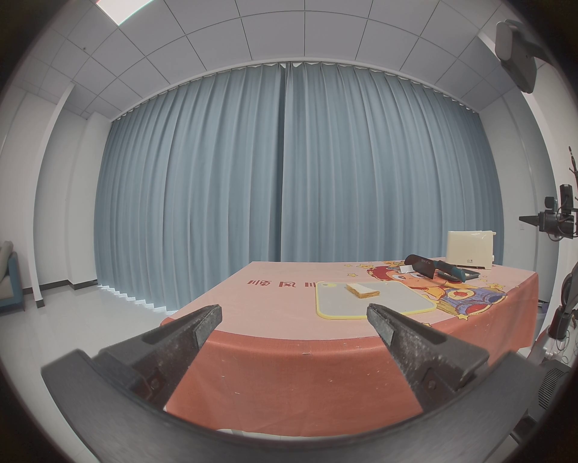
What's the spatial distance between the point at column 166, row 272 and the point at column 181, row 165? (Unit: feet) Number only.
3.6
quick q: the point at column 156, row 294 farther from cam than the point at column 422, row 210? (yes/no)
yes
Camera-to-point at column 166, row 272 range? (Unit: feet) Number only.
4.5
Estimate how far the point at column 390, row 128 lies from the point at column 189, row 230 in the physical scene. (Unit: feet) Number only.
7.1
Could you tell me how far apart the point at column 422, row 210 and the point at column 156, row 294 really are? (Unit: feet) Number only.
9.6
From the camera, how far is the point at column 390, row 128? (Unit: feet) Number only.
4.0
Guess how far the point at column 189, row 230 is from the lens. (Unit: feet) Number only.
4.3
